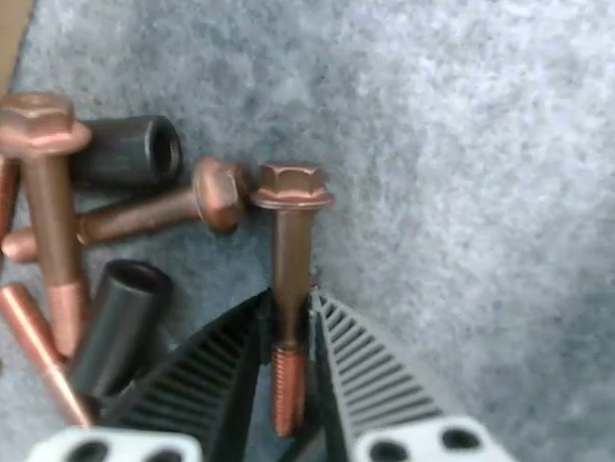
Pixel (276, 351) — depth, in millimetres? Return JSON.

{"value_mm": 120}

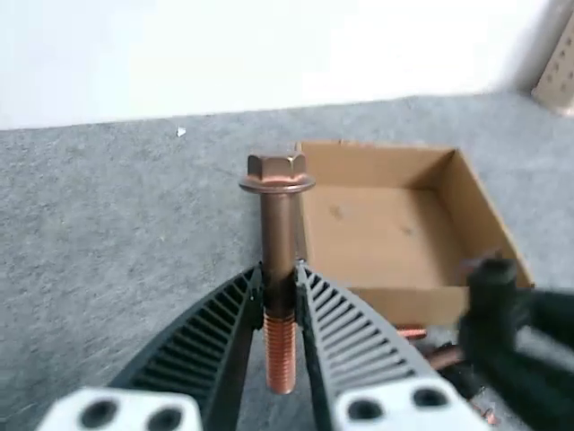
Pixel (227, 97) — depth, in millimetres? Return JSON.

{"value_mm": 463}

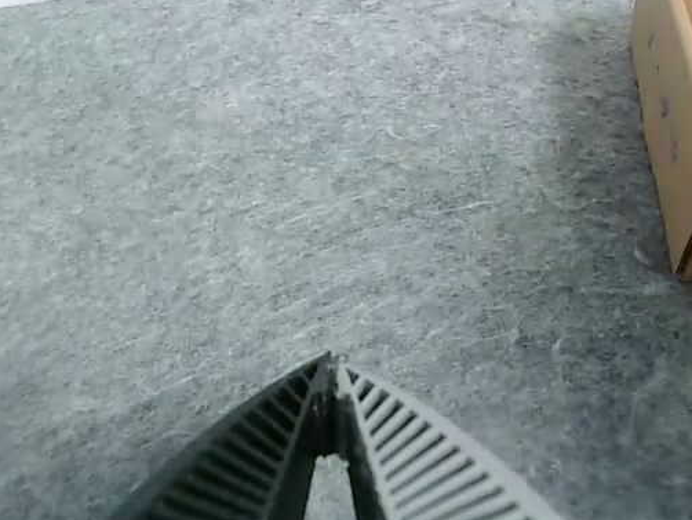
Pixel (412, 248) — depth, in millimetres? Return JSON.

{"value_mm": 237}

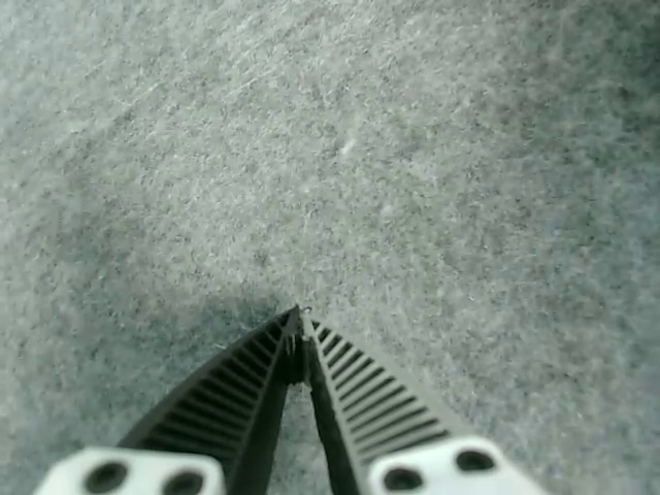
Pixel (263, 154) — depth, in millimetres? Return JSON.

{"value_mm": 163}

